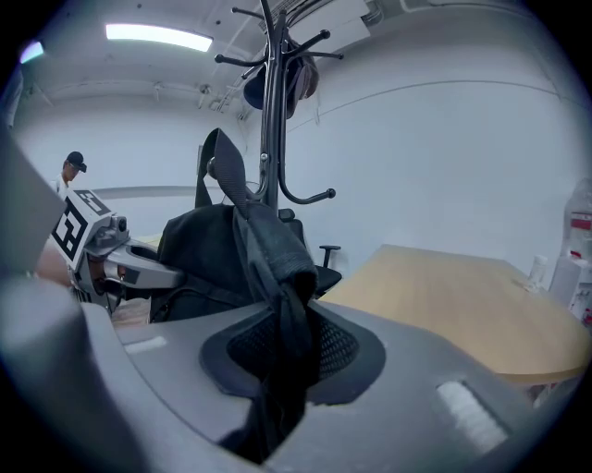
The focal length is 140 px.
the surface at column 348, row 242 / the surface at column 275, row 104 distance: 1219 mm
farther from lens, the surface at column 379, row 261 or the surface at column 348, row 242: the surface at column 348, row 242
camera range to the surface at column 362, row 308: 344 mm
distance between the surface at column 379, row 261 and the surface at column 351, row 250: 574 mm
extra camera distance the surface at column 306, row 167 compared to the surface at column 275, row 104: 1283 mm
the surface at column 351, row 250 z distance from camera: 1243 mm
